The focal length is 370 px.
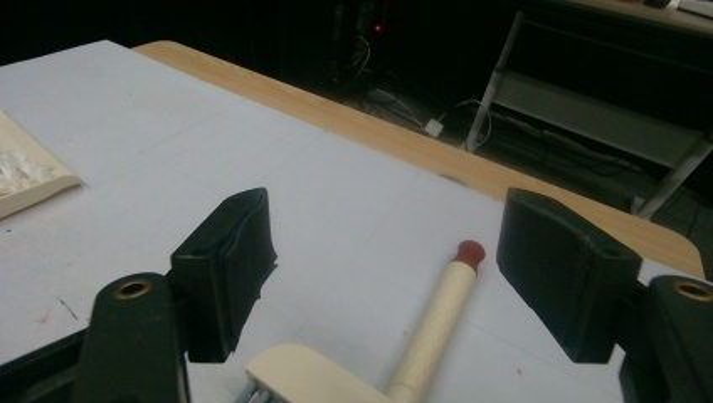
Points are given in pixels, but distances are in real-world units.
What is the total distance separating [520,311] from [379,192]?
0.519 feet

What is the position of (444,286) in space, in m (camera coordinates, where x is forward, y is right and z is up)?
(0.257, 0.063, -0.059)

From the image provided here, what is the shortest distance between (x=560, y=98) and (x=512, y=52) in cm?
25.7

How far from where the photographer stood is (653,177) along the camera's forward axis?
1611 mm

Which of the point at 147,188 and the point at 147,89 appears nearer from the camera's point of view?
the point at 147,188

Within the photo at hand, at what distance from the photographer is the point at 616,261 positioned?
6.9cm

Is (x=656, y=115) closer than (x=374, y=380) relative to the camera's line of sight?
No

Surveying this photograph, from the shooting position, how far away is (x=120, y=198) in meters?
0.30

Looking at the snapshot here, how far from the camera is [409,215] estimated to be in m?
0.33

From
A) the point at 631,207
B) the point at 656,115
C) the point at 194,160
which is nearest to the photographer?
the point at 194,160

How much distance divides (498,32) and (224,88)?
4.076 feet

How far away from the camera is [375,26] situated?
1794 mm

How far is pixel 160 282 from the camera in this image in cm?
6.8

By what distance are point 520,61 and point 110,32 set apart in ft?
4.50

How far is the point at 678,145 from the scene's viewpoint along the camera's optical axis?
128.4 centimetres

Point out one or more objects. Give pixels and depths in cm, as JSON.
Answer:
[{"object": "dustpan", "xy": [29, 185], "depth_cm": 28.4}, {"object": "brush", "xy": [421, 345], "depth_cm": 22.5}]

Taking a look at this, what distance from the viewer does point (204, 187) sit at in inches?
12.90

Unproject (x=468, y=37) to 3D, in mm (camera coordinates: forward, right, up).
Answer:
(1487, 464, 676)
